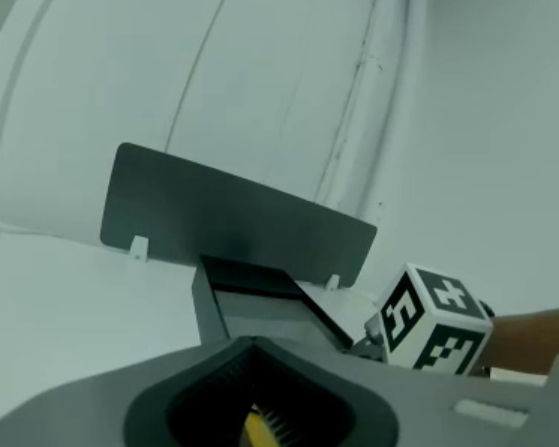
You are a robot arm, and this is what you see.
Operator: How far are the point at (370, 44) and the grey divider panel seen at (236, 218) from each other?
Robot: Around 78.4 centimetres
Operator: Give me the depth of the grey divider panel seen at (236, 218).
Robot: Around 54.5 centimetres
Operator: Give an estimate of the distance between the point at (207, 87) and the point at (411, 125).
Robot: Around 83.5 centimetres
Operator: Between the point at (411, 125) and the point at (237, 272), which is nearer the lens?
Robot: The point at (237, 272)
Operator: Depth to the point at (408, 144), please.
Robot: Around 90.8 centimetres
